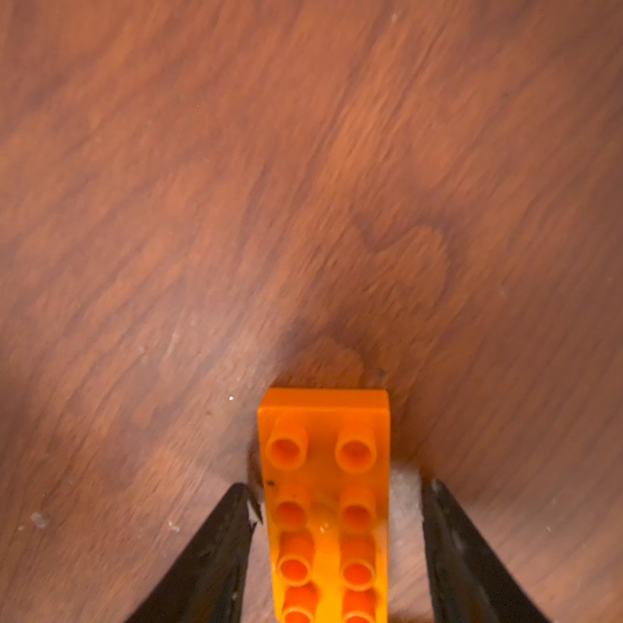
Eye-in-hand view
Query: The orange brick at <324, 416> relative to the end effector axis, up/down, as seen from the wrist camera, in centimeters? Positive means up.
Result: +3.2
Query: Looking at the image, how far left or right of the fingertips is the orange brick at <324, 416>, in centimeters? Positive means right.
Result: -0.5
